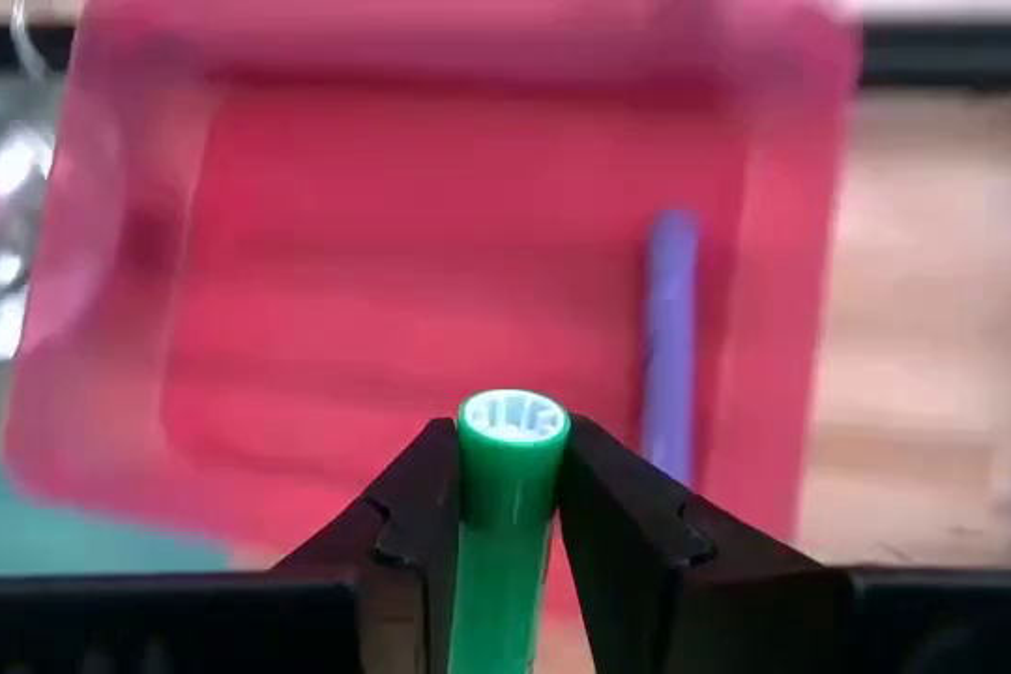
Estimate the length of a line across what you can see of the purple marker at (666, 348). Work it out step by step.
Actual size ≈ 1.6 cm
Edge pixels: (647, 348), (694, 349)
Apparent size = √((694 - 647)² + (349 - 348)²) = 47 px
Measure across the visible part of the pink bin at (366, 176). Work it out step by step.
Actual size ≈ 28.6 cm
Edge pixels: (34, 277), (822, 277)
Apparent size = 822 - 34 = 788 px
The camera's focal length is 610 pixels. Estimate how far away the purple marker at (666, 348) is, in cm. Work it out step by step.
Distance from the camera = focal length · actual size / apparent size = 610 · 1.6 / 47 = 20.8 cm
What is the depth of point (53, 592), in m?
0.035
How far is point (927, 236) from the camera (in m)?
0.216
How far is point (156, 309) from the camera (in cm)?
26.7
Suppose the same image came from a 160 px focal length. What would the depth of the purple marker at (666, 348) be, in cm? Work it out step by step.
Distance from the camera = focal length · actual size / apparent size = 160 · 1.6 / 47 = 5.4 cm
